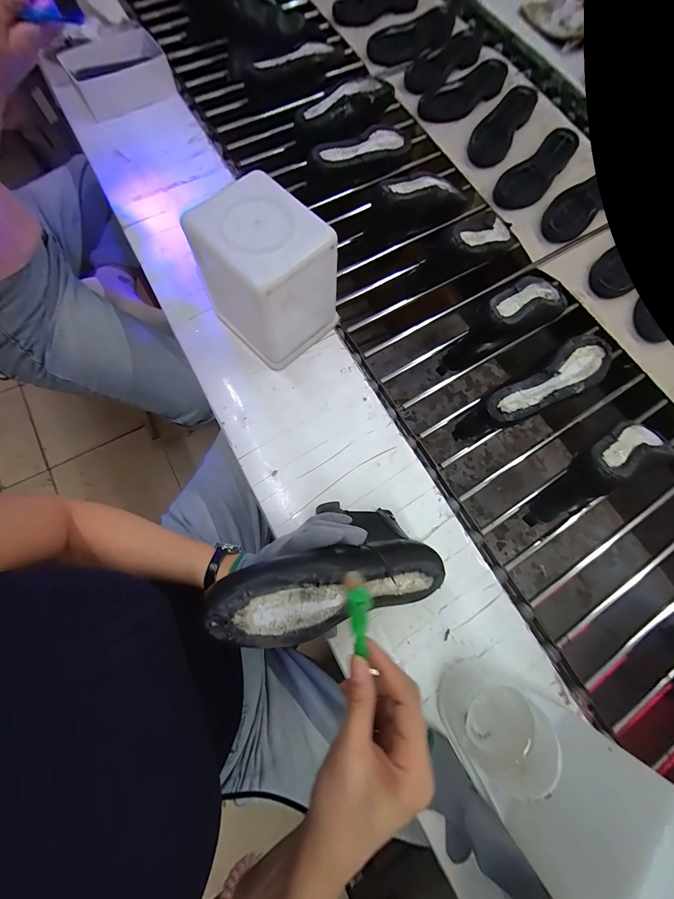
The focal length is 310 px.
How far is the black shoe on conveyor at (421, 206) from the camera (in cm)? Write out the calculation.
Edge pixels: (362, 237), (464, 194)
True span ≈ 21.0 cm
Span in the image = sqrt((464 - 362)^2 + (237 - 194)^2) = 111 px
Depth = focal length * true span / span in the image = 310 * 21.0 / 111 = 58.6 cm
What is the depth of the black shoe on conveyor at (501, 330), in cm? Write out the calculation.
Edge pixels: (437, 370), (565, 297)
True span ≈ 25.1 cm
Span in the image = sqrt((565 - 437)^2 + (370 - 297)^2) = 147 px
Depth = focal length * true span / span in the image = 310 * 25.1 / 147 = 52.9 cm
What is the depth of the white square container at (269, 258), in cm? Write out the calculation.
Edge pixels: (211, 196), (323, 337)
True span ≈ 25.0 cm
Span in the image = sqrt((323 - 211)^2 + (337 - 196)^2) = 180 px
Depth = focal length * true span / span in the image = 310 * 25.0 / 180 = 43.1 cm
